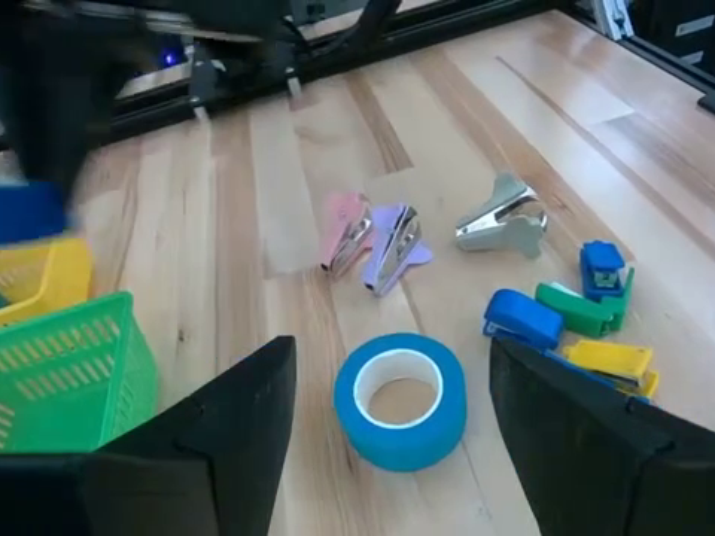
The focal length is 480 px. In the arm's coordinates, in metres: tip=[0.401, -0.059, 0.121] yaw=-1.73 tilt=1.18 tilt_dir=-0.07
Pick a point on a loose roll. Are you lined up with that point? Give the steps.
Loose roll: at (399, 395)
Where the gripper would land if lowered vertically: below the picture
Offset right in the picture ≈ -0.015 m
Offset up in the picture ≈ 0.073 m
Picture right, in the arm's axes = (cos(yaw), sin(yaw)) = (cos(-1.73), sin(-1.73)) = (-0.159, -0.987)
Picture up, in the arm's axes = (-sin(yaw), cos(yaw)) = (0.987, -0.159)
Move = offset right · picture right + offset up · picture up = -0.015 · (-0.159, -0.987) + 0.073 · (0.987, -0.159) = (0.074, 0.003) m
New position = tip + move = (0.401, -0.059) + (0.074, 0.003) = (0.475, -0.056) m
Length of the move = √(0.074² + 0.003²) = 0.074 m
Lined up (within 0.02 m)? 0.074 ≥ 0.02, so no
